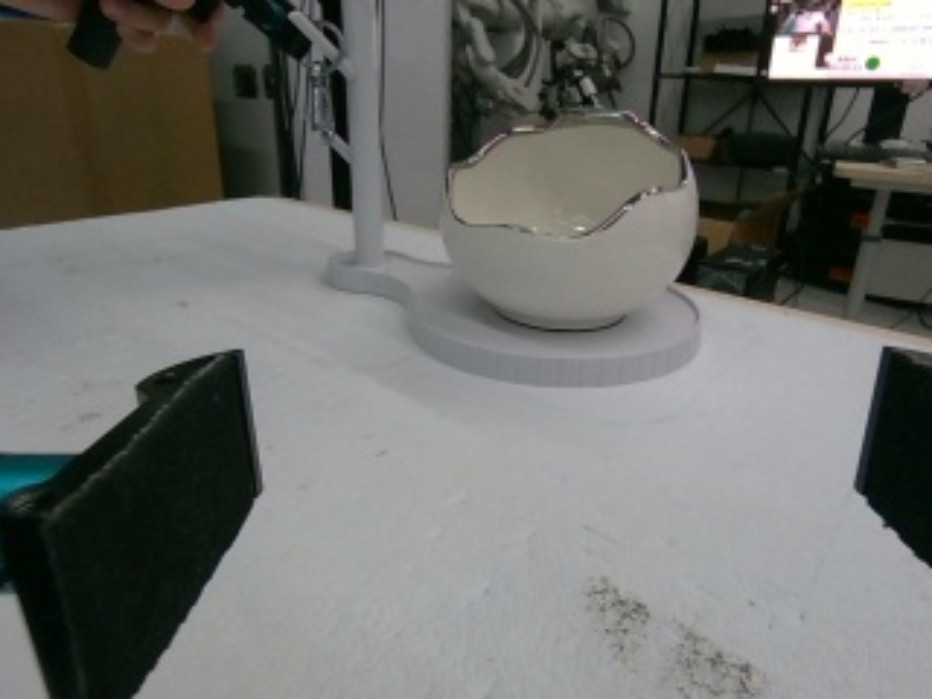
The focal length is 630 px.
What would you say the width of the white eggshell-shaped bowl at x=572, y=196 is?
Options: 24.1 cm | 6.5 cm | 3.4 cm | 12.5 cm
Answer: 12.5 cm
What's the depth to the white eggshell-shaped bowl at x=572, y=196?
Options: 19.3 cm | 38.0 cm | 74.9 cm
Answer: 38.0 cm
